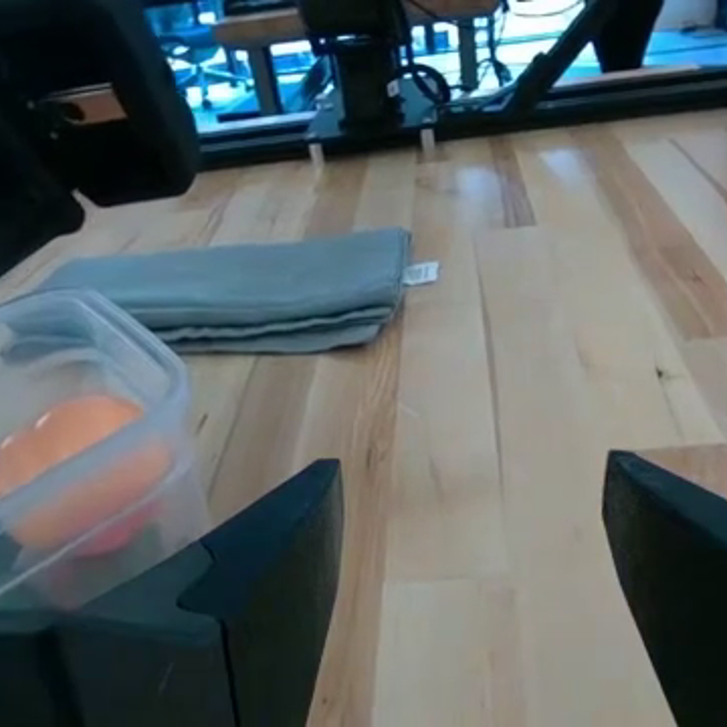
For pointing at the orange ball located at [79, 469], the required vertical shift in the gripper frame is down.
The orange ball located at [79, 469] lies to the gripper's left.
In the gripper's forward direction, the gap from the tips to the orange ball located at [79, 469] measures 2.1 inches.
